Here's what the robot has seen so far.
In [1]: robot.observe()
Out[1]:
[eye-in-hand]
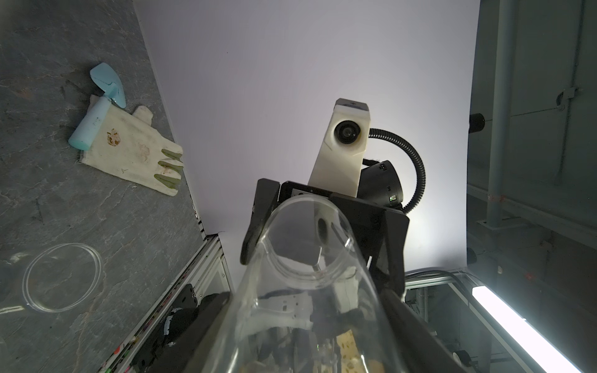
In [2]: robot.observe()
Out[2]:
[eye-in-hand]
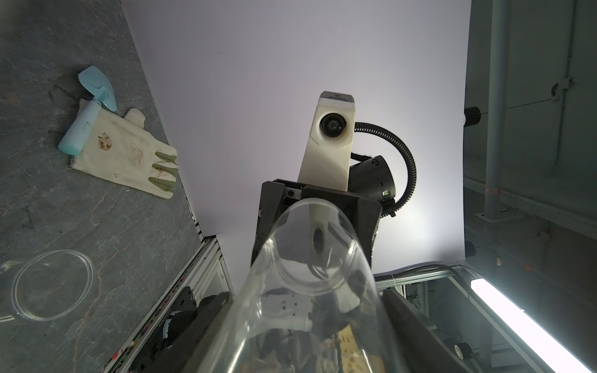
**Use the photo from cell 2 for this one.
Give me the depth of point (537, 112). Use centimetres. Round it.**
202 centimetres

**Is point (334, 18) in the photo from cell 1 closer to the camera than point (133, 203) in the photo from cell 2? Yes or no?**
No

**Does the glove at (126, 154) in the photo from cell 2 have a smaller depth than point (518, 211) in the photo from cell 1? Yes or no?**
Yes

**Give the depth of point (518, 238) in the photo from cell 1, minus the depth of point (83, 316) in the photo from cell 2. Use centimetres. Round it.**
182 centimetres

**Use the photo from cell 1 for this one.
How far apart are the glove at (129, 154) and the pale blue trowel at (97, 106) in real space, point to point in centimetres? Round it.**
10 centimetres

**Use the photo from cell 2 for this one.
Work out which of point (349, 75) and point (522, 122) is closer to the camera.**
Point (349, 75)

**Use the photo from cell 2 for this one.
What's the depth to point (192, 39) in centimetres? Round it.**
60 centimetres

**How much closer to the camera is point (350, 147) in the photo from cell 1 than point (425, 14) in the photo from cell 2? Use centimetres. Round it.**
44 centimetres

